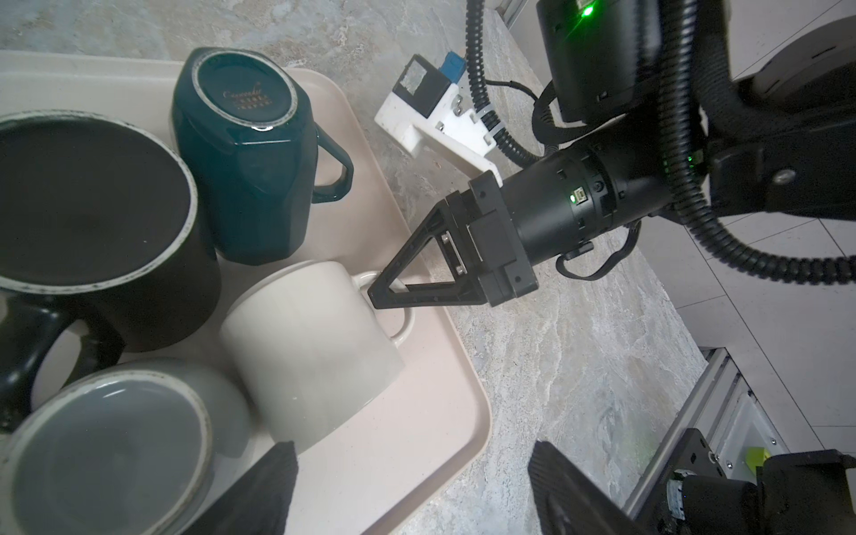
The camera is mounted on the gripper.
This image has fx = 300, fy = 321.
Does the black mug at (92, 222) appear on the left or right relative to the tool tip? -> left
Along the approach vector, what's the offset from the TCP to the white mug at (305, 351)? -> ~61 mm
What is the fingertip distance to the teal mug at (245, 153)? -> ~146 mm
How far is the black mug at (92, 222) in front of your fingers, counting only the gripper's forward direction? -> ~54 mm
From the end effector's own viewpoint, up or down to point at the black mug at (92, 222)? -> up
How far across, left or right, is the white mug at (305, 351) from the jaws? -> left: 57 mm
